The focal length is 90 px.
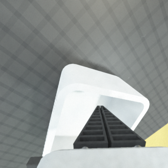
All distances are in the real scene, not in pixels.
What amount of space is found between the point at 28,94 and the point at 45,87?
0.097 feet

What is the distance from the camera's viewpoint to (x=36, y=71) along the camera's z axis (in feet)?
0.489

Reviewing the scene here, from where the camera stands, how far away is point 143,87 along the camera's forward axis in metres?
0.195

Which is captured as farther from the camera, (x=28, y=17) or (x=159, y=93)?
(x=159, y=93)

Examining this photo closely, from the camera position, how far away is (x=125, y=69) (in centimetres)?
16.9

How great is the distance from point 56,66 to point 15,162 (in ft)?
0.831

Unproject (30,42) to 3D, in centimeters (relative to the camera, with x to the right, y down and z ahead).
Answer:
(-7.1, -5.5, 13.1)

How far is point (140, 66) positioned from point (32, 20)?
18.7cm

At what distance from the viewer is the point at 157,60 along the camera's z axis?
6.75 inches

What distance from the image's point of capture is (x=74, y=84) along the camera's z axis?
0.086 m

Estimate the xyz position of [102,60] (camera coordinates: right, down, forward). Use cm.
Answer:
(3.1, -4.0, 15.6)

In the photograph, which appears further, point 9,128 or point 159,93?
point 159,93

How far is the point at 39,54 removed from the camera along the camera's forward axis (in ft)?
0.456

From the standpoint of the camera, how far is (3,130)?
187 mm

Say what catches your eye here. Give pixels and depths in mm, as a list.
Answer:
- bin (87,103): 186 mm

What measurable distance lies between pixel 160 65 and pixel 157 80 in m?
0.035

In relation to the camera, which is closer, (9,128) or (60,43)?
(60,43)

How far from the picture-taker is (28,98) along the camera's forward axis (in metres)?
0.166
